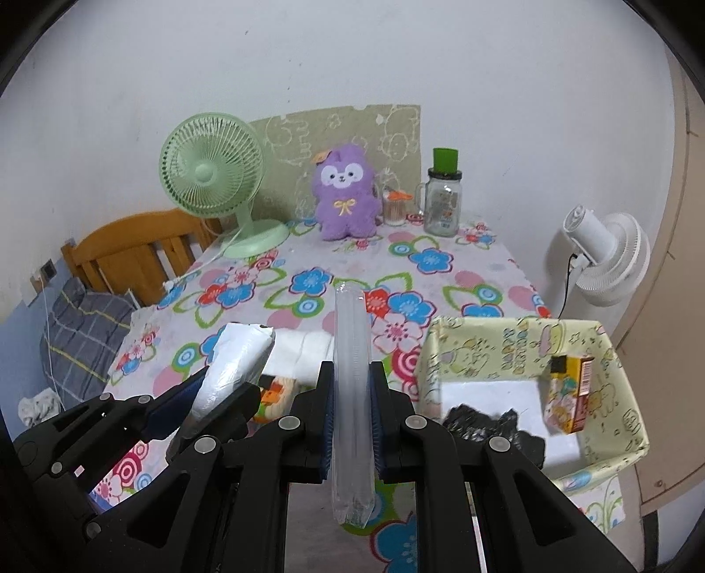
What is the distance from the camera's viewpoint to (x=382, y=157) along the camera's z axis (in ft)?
1.897

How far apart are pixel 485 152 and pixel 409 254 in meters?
0.360

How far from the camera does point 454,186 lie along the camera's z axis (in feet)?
1.566

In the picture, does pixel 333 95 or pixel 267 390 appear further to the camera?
pixel 333 95

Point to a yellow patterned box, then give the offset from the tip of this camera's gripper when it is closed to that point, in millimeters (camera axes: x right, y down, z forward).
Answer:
(485, 344), offset (123, 2, 98)

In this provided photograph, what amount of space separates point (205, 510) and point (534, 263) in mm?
934

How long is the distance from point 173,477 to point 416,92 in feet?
2.286

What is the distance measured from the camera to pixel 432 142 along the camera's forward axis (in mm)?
542

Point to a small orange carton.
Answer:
[573,393]

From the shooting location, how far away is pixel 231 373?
120mm

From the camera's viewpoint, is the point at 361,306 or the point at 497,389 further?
the point at 497,389

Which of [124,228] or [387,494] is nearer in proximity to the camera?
[387,494]

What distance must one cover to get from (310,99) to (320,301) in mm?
472

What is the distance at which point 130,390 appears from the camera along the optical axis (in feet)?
0.963

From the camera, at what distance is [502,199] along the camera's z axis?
0.608 metres

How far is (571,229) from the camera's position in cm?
50.2

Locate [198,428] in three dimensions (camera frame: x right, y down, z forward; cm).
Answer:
(-6.1, 5.1, 8.9)

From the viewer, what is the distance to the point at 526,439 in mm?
180

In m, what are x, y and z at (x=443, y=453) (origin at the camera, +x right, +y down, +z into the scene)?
(0.026, 0.042, 0.064)

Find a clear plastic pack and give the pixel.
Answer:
(350, 352)
